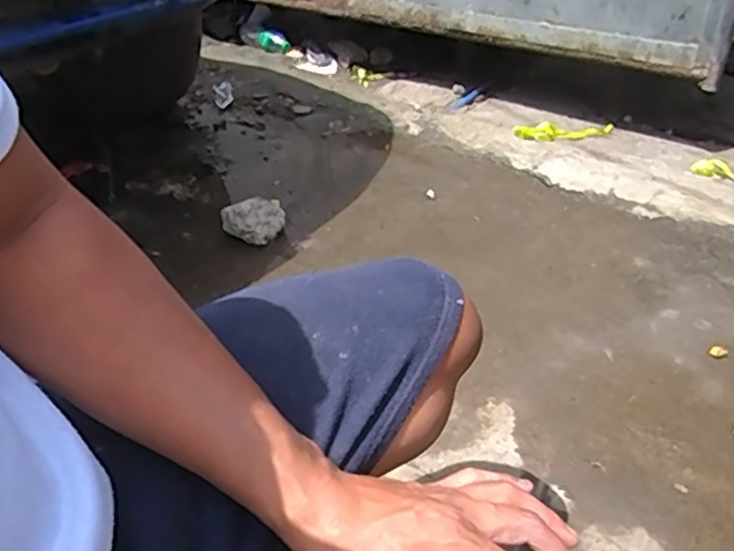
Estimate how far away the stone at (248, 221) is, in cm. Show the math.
Endpoints: (220, 220), (286, 220)
Real size ≈ 13.2 cm
Size in the image = 286 - 220 = 66 px
Focal length ≈ 660 px
Depth = focal length · real size / size in the image = 660 · 13.2 / 66 = 132.0 cm
